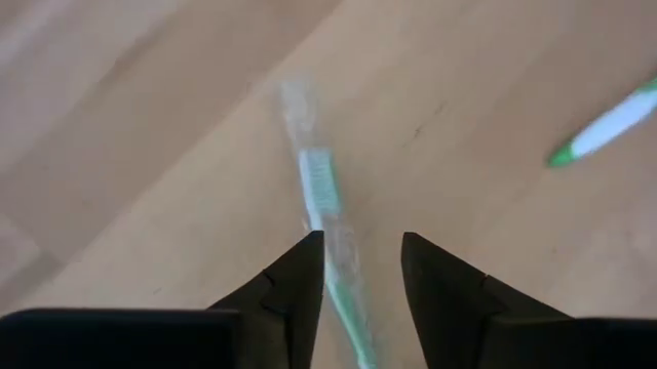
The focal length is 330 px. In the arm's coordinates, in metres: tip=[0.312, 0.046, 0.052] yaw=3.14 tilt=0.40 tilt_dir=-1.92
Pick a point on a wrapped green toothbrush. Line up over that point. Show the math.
Wrapped green toothbrush: at (320, 185)
Spot straight below the gripper: (335, 229)
Gap right in the image: about -0.007 m
Gap up in the image: about 0.022 m
Image right, in the arm's axes = (cos(yaw), sin(yaw)) = (cos(3.14), sin(3.14)) = (-1.000, 0.002)
Image up, in the arm's axes = (-sin(yaw), cos(yaw)) = (-0.002, -1.000)
Move = gap right * image right + gap up * image up = -0.007 * (-1.000, 0.002) + 0.022 * (-0.002, -1.000) = (0.007, -0.022) m
Target = tip + move = (0.312, 0.046) + (0.007, -0.022) = (0.319, 0.024) m
Length of the move = sqrt(0.007^2 + (-0.022)^2) = 0.023 m
Lined up already (within 0.02 m)? 0.023 >= 0.02, so no
